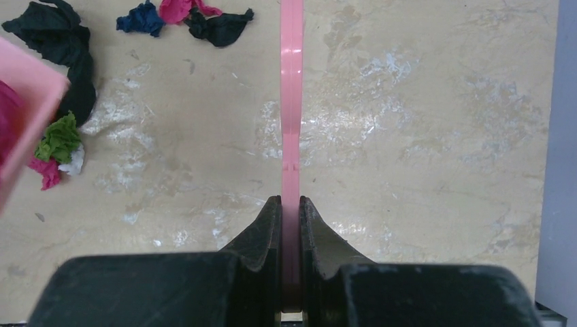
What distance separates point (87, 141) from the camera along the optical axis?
36.7 cm

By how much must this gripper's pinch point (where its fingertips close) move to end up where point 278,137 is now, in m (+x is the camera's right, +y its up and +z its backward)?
(-0.018, 0.065, -0.229)

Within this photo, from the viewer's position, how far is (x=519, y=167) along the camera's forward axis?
0.40m

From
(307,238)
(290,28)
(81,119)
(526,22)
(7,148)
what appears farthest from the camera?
(526,22)

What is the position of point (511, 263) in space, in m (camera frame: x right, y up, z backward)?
(0.303, -0.134, -0.406)

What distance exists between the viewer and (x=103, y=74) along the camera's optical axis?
14.23 inches

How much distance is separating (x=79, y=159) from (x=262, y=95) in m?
0.24

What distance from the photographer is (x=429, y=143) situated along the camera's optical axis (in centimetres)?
38.8

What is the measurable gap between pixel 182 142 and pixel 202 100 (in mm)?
59

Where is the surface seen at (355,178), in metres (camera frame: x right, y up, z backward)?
(0.080, -0.015, -0.387)

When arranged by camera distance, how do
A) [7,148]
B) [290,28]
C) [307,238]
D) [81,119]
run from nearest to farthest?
[307,238], [290,28], [7,148], [81,119]

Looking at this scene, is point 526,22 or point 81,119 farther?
point 526,22

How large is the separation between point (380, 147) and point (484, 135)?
14.2 cm

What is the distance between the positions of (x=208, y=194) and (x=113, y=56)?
205 mm

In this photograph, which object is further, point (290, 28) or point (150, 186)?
point (150, 186)

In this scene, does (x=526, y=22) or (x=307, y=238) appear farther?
(x=526, y=22)

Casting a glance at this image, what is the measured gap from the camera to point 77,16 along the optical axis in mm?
323

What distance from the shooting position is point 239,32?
1.189 ft

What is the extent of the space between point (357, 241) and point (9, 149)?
352 millimetres

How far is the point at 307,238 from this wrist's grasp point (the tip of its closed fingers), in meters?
0.05

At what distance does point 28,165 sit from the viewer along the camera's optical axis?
35.3cm

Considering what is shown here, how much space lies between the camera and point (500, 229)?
40.2 cm

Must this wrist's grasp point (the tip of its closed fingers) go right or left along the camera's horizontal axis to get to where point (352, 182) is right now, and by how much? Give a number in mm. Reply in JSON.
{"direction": "right", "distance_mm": 78}

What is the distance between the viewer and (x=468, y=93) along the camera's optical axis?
38.5 centimetres

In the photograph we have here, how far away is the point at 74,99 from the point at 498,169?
540 millimetres

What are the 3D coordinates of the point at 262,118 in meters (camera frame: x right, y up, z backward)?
(-0.039, 0.062, -0.375)

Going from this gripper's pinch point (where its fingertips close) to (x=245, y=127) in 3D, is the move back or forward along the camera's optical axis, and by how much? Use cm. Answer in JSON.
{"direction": "forward", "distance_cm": 22.7}
